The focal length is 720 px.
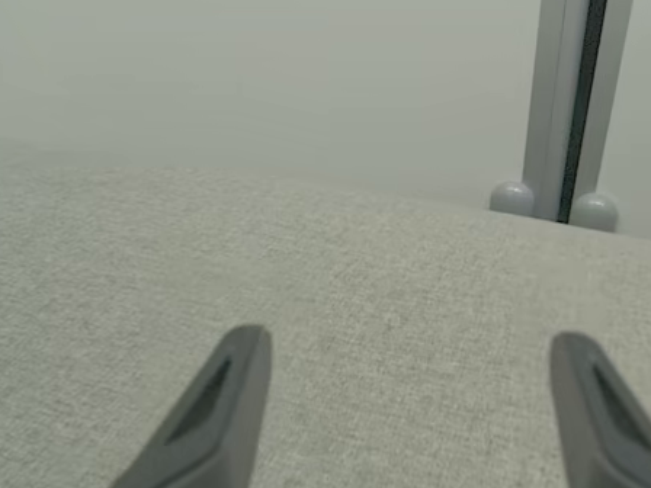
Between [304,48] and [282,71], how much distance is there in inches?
1.28

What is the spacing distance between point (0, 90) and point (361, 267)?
0.672 m

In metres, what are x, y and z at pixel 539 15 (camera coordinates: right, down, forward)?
(0.162, -0.174, 0.542)

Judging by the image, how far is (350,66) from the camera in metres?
0.628

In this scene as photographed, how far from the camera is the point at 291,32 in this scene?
2.096 ft

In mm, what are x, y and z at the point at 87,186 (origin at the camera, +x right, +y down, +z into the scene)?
(-115, -27, 371)

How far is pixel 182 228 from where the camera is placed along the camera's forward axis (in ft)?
1.044

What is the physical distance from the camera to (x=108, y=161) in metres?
0.418

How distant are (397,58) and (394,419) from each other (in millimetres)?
455

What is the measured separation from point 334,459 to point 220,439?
114 millimetres

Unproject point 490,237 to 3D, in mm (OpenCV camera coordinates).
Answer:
(72, -3, 309)

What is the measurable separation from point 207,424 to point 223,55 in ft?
2.064

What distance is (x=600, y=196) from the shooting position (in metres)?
0.584

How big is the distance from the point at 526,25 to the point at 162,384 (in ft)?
1.439

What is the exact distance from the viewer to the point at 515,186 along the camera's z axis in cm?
61.2

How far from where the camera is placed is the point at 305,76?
65.2 centimetres

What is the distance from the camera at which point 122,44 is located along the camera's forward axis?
0.723m

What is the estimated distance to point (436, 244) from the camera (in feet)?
0.987
